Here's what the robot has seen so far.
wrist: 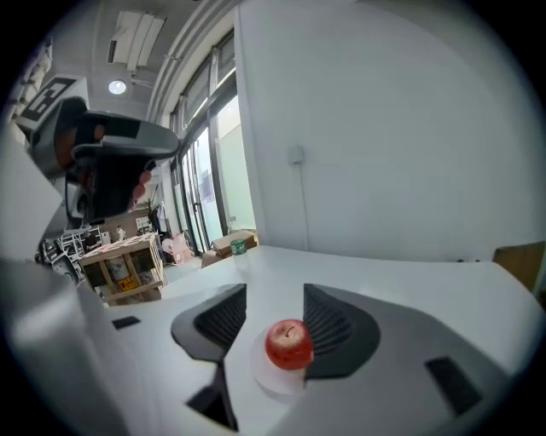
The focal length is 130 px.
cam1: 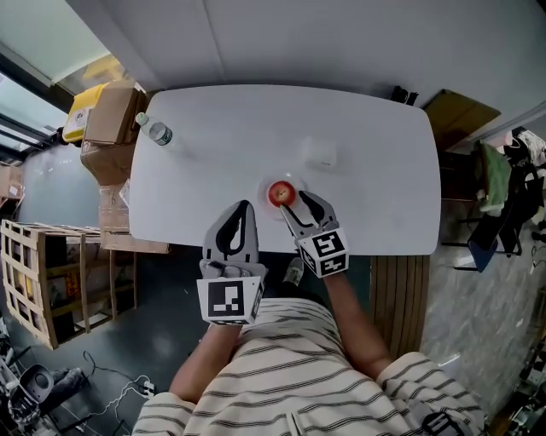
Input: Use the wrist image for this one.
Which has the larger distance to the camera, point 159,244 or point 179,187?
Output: Point 179,187 is more distant.
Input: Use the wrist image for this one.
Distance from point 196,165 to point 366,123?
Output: Approximately 237 cm.
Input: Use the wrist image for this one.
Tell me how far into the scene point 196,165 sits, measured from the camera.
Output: Approximately 194 cm.
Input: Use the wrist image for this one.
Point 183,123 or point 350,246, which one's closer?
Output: Point 350,246 is closer.
